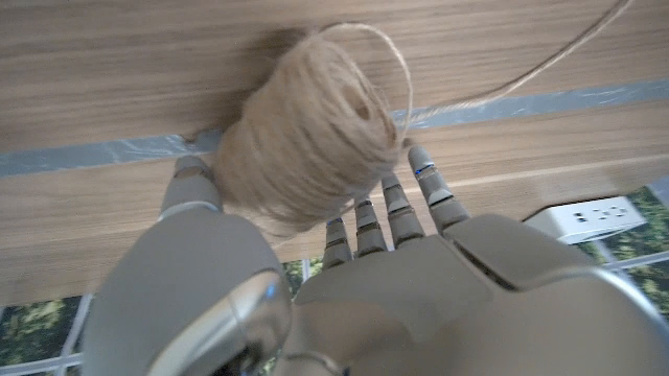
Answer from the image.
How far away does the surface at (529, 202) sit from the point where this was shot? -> 0.355 meters
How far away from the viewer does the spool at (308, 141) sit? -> 0.087 meters
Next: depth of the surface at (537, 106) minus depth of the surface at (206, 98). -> 0.051 meters
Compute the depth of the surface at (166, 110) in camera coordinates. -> 0.133 meters
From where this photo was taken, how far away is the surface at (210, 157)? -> 0.168 meters
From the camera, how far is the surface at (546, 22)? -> 0.129 meters
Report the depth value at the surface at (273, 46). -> 0.115 meters
